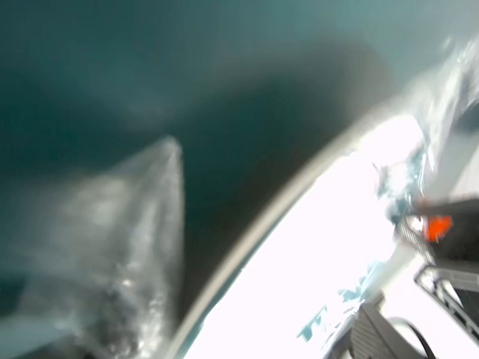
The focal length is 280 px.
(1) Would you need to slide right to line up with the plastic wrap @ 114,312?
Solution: no
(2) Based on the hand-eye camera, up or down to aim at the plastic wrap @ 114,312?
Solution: up
